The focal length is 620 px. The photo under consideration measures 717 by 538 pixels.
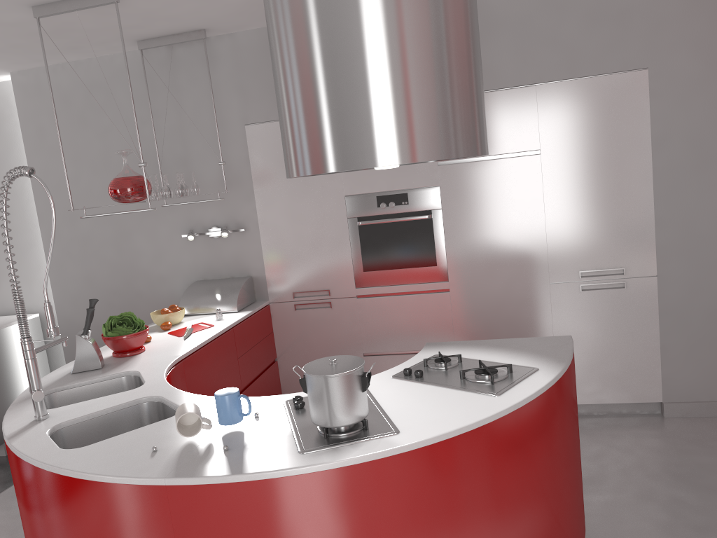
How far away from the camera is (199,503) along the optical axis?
5.56ft

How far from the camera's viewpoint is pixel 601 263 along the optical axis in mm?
3657

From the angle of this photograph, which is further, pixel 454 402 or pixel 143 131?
pixel 143 131

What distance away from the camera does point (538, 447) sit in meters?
2.03

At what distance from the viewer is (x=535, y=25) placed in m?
3.51

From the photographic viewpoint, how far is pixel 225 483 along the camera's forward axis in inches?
66.1

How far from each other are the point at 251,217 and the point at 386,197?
0.91 meters

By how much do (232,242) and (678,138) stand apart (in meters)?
2.76

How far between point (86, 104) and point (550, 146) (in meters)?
3.03

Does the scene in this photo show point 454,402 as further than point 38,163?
No

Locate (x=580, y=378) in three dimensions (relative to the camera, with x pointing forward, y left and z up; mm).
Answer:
(3800, -1356, -671)

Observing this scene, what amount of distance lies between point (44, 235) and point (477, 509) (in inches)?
149

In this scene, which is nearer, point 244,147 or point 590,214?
point 590,214

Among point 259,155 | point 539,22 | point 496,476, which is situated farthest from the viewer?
point 259,155

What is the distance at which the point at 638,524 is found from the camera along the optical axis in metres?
2.71

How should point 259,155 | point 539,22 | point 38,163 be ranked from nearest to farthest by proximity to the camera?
point 539,22 → point 259,155 → point 38,163

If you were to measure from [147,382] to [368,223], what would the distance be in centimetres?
176

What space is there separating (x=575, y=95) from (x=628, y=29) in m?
0.43

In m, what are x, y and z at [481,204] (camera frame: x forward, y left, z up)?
(3.75, -0.74, 0.39)

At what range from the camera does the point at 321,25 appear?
1.65 metres

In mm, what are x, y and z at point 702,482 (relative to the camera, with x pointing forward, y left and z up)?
(2980, -1651, -1023)

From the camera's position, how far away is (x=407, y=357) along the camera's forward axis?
401 centimetres

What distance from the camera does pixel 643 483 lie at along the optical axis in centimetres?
303
